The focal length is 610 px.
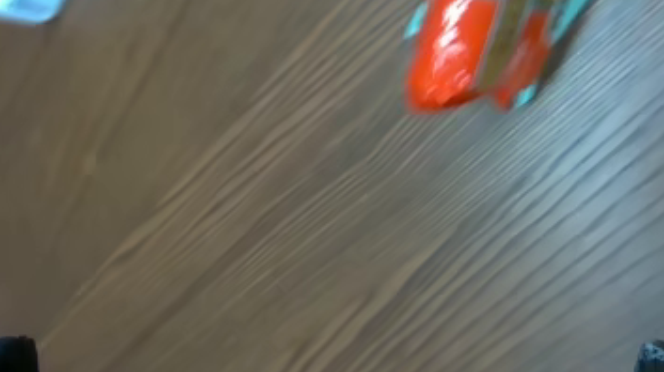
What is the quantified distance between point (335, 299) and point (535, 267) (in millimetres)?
143

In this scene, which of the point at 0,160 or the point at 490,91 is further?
the point at 0,160

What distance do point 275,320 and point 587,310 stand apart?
225 millimetres

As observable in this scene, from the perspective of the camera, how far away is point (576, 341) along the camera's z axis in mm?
351

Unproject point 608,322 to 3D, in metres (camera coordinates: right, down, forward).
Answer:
(0.153, 0.075, 0.340)

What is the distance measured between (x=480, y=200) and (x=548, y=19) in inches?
4.58

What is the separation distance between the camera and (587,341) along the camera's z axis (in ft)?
1.139

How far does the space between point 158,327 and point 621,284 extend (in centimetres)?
37.7

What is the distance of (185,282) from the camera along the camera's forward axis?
515mm

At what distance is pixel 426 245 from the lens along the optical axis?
0.393m

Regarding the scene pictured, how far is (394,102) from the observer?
392 mm

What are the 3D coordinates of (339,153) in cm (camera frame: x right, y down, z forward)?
(0.5, -2.3, 41.9)

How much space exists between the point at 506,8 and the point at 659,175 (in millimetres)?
125

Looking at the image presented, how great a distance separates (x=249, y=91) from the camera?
1.489ft

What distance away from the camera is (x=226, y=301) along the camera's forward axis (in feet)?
1.613

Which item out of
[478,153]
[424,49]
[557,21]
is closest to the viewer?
[424,49]

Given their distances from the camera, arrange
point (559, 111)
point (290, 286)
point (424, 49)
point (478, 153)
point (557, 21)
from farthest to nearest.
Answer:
point (290, 286)
point (478, 153)
point (559, 111)
point (557, 21)
point (424, 49)

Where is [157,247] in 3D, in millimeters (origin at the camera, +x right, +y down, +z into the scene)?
(-150, 52, 528)

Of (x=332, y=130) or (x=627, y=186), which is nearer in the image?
(x=627, y=186)

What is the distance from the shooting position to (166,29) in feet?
1.612

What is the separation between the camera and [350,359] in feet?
1.427

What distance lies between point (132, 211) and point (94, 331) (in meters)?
0.136

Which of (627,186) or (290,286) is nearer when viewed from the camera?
(627,186)
